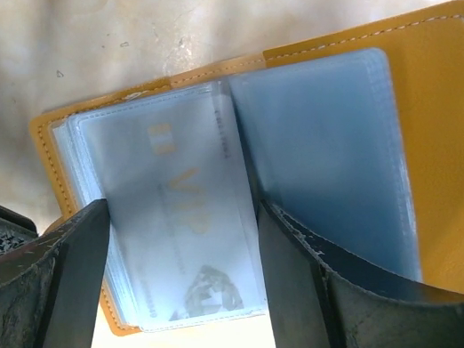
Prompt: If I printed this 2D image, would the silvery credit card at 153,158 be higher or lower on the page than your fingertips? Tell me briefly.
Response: In the 2D image, the silvery credit card at 153,158 appears higher than the fingertips.

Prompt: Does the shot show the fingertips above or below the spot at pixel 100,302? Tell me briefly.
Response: The fingertips appear above the spot at pixel 100,302 in the shot.

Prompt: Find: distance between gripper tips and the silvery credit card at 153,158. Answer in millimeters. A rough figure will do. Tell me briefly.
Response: 23 mm away.

